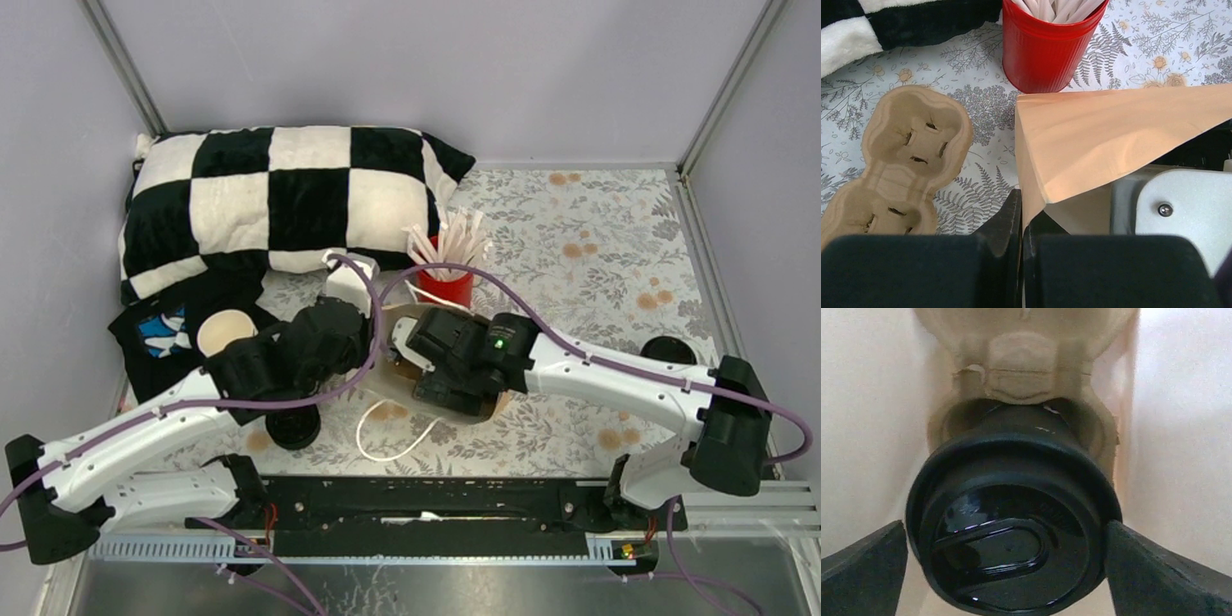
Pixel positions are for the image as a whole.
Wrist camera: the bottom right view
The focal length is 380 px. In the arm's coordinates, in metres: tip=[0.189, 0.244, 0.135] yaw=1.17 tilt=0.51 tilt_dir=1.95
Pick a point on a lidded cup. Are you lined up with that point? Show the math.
Lidded cup: pixel (1012, 555)
Where the gripper would land: (1002, 527)
Gap right in the image ≈ 0.000 m
Gap up in the image ≈ -0.006 m
Image right, in the arm's axes = (cos(yaw), sin(yaw)) = (cos(1.17), sin(1.17)) = (0.390, 0.921)
Image up, in the arm's axes = (-sin(yaw), cos(yaw)) = (-0.921, 0.390)
Move = gap right × image right + gap up × image up = 0.000 × (0.390, 0.921) + (-0.006) × (-0.921, 0.390) = (0.006, -0.002) m
Goal = tip + move = (0.189, 0.244) + (0.006, -0.002) = (0.195, 0.242) m
Distance to move = √(0.006² + (-0.002)²) = 0.006 m
Lined up (within 0.02 m)? 0.006 < 0.02, so yes
